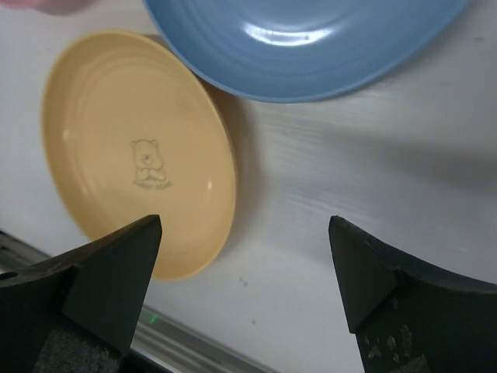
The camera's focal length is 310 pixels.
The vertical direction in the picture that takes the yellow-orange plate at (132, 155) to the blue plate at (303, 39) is up.
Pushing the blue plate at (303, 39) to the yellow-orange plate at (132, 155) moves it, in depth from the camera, farther
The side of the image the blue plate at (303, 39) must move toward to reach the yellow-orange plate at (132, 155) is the left.
